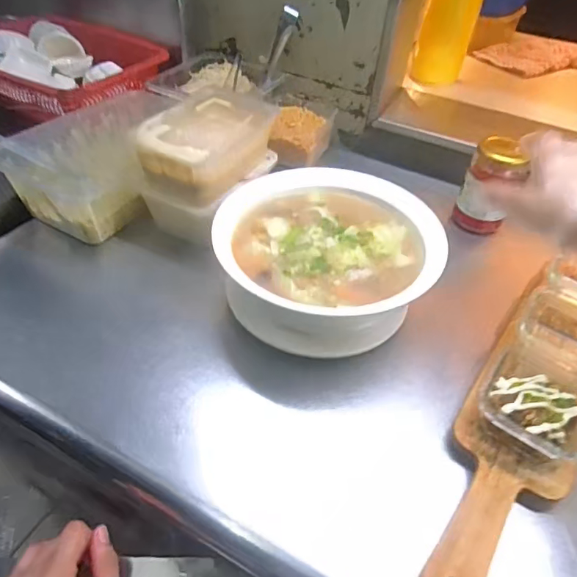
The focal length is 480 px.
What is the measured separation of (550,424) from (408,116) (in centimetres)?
52.7

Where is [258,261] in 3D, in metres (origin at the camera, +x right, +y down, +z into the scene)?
(-0.030, -0.027, 0.474)

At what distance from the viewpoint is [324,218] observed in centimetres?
52.8

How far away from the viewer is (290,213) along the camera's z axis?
0.529 meters

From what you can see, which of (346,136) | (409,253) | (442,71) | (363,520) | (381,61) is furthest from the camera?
(442,71)

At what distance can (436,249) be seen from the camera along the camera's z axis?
47.2 centimetres

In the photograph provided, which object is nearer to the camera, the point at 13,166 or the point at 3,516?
the point at 13,166

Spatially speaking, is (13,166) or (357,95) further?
(357,95)

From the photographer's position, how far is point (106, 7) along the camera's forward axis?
35.77 inches

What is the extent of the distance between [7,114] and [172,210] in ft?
1.138

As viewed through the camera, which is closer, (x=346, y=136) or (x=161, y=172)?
(x=161, y=172)

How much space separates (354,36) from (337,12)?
0.128 feet

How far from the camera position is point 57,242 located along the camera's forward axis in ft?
1.969

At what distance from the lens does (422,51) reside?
2.846ft

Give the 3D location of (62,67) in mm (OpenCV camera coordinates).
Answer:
(-358, -350, 757)

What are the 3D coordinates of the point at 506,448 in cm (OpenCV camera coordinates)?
(18.6, 13.6, 40.6)

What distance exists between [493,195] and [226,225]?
0.864ft

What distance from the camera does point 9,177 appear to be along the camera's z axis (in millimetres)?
570

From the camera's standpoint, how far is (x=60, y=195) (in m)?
0.551

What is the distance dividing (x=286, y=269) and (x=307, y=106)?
40.5 cm

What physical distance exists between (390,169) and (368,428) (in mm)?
400

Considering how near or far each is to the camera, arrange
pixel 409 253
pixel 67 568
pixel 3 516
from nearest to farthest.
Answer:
pixel 67 568, pixel 409 253, pixel 3 516

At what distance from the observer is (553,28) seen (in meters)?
1.949
